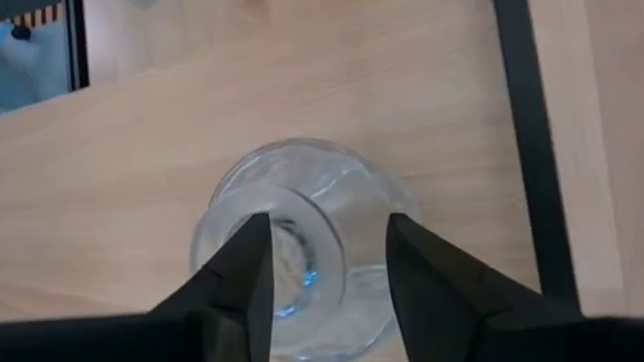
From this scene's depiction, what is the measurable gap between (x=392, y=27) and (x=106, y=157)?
19.1 centimetres

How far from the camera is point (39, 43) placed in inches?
61.89

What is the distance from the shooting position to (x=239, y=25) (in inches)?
15.18

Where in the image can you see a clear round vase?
[297, 243]

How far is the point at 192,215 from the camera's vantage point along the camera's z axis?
0.239 meters

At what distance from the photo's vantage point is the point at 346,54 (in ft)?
0.679

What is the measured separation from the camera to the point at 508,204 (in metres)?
0.185

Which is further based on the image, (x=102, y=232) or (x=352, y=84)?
(x=102, y=232)

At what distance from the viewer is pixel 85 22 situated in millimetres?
450

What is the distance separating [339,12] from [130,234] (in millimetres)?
180

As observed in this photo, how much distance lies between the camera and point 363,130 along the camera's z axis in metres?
0.205

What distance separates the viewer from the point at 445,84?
0.631 ft

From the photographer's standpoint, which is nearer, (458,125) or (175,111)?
(458,125)

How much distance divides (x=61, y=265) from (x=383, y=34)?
10.08 inches

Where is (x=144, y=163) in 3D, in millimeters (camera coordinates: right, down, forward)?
(-109, -11, 249)

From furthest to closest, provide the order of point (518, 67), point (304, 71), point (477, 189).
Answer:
1. point (304, 71)
2. point (477, 189)
3. point (518, 67)

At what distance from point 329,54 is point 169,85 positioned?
3.92 inches

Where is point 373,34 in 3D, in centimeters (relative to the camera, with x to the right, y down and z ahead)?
(2.4, -7.1, 20.2)
